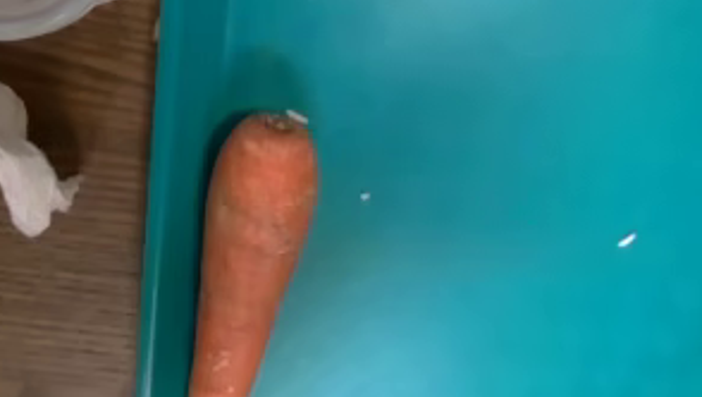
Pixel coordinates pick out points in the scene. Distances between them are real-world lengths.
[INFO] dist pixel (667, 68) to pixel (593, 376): 108 millimeters.
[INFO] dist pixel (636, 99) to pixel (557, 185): 35 millimeters.
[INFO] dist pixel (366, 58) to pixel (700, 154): 110 millimeters.
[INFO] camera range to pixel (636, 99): 235 millimeters.
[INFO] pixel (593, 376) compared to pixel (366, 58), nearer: Pixel (366, 58).
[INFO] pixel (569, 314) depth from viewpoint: 258 millimeters.
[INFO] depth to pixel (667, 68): 233 millimeters.
